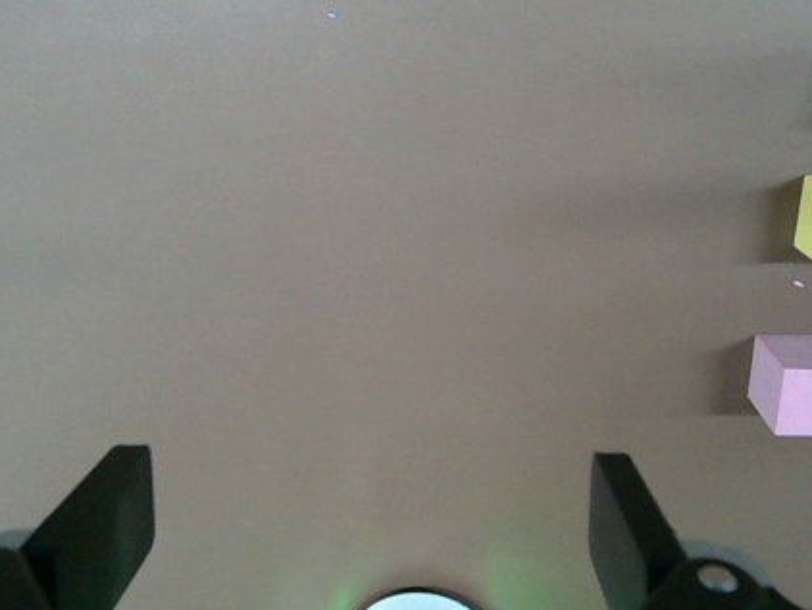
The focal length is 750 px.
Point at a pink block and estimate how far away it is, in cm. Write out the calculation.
Pixel: (805, 387)
Edges: (806, 335), (806, 435)
Apparent size = 435 - 335 = 100 px
Physical size ≈ 8.1 cm
Depth = focal length × physical size / apparent size = 750 × 8.1 / 100 = 60.8 cm
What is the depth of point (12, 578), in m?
0.103
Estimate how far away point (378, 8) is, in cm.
57.1
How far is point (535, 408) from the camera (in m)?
0.651
